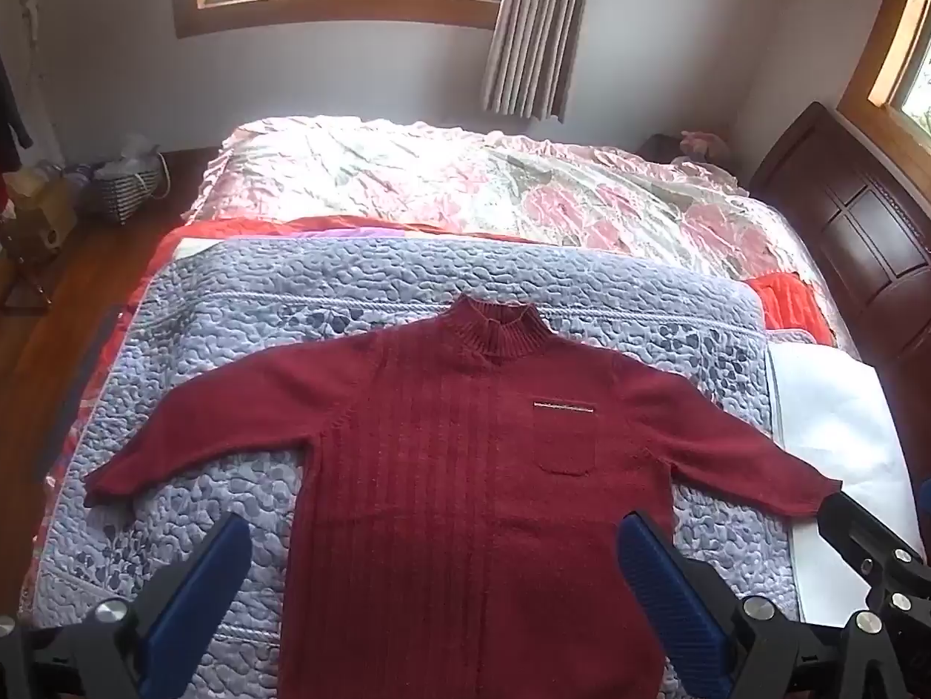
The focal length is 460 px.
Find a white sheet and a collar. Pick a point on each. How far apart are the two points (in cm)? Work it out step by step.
White sheet: pixel (810, 402), depth ≈ 64.1 cm
Collar: pixel (489, 329), depth ≈ 66.4 cm
Gap across the image ≈ 64.0 cm
Depth gap = 66.4 - 64.1 = 2.3 cm
Straight-line distance = √(gap across the image² + depth gap²) = √(64.0² + 2.3²) = 64.0 cm
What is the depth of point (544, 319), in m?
0.678
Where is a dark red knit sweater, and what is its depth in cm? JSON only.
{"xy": [461, 606], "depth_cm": 47.9}
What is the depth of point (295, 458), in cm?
54.7
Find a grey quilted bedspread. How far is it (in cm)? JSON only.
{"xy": [226, 302], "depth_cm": 66.7}
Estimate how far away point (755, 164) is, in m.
1.523
